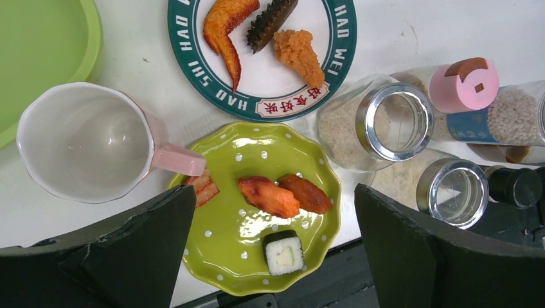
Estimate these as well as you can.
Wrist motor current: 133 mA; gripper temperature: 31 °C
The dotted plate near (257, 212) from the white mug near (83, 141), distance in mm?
184mm
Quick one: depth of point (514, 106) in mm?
250mm
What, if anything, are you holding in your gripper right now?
Nothing, the gripper is open.
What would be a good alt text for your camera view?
Overhead view of a mug, two plates of food-like items and several clear jars on a white table, with a robot gripper's fingers in front.
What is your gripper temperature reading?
My gripper temperature reads 31 °C.
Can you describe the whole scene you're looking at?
I'm looking down at a white tabletop with a mug, a yellow-green plate and a white plate with a teal rim, both plates holding pieces of food or food models. Clear jars and containers of grain-like contents stand on the right, and part of a bright green dish shows at the upper left. My two dark gripper fingers reach in from the lower left and lower right.
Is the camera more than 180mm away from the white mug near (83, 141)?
yes
